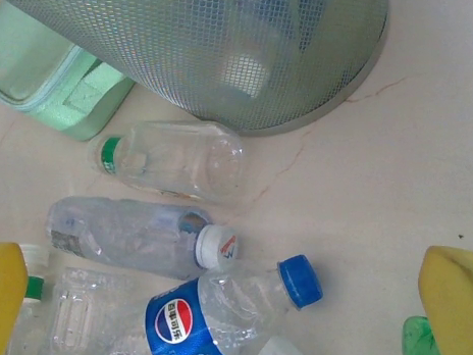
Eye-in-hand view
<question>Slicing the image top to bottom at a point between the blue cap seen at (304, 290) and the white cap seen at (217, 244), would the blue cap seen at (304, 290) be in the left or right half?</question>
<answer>Right.</answer>
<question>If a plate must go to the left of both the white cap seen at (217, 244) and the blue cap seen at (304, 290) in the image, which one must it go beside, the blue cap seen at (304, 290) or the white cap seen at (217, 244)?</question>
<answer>The white cap.</answer>
